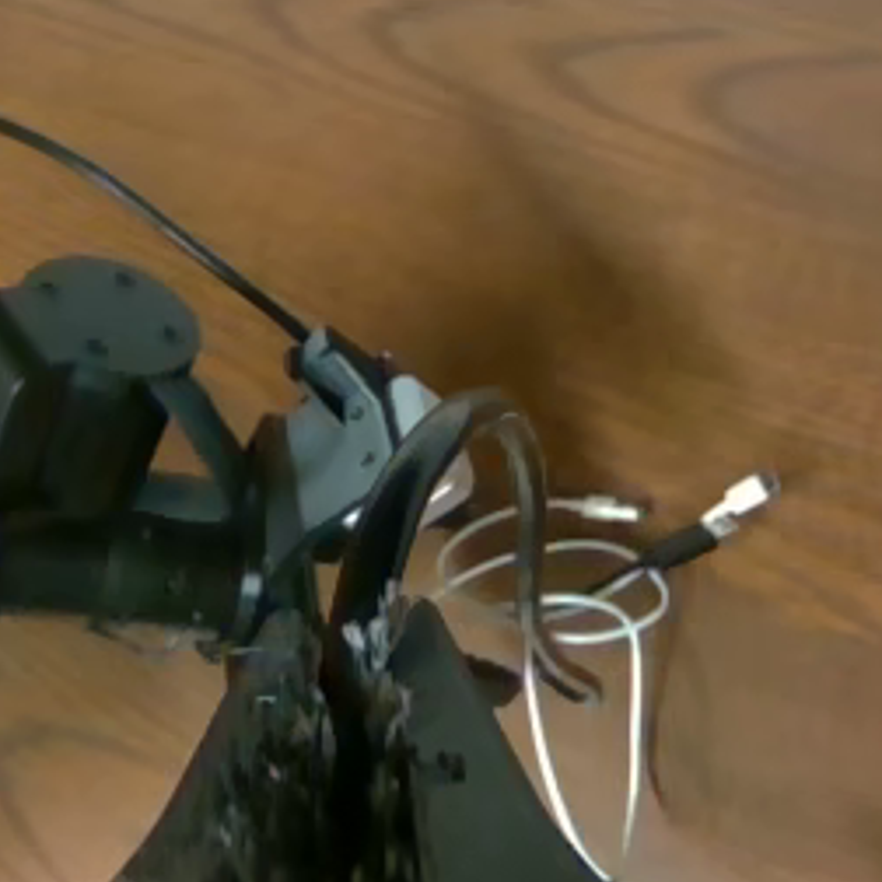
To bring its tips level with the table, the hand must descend 44.9 centimetres.
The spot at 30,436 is 27.2 centimetres above the table.
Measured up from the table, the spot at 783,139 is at 0.0 centimetres.
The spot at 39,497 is 24.7 centimetres above the table.
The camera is 54.4 centimetres above the table.
